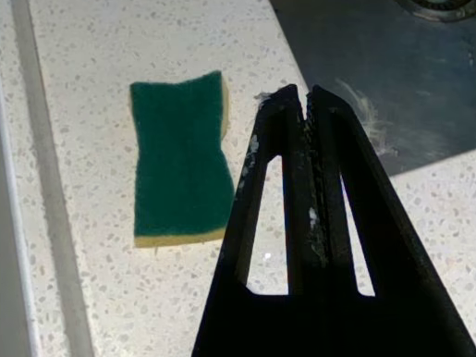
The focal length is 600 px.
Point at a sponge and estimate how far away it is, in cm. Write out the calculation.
Location: (180, 155)
Endpoints: (137, 161), (226, 158)
Apparent size = sqrt((226 - 137)^2 + (161 - 158)^2) = 89 px
True size: about 5.1 cm
Depth = focal length * true size / apparent size = 600 * 5.1 / 89 = 34.4 cm
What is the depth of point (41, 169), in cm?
30.8
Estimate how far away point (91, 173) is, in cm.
34.5
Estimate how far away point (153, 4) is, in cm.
40.1
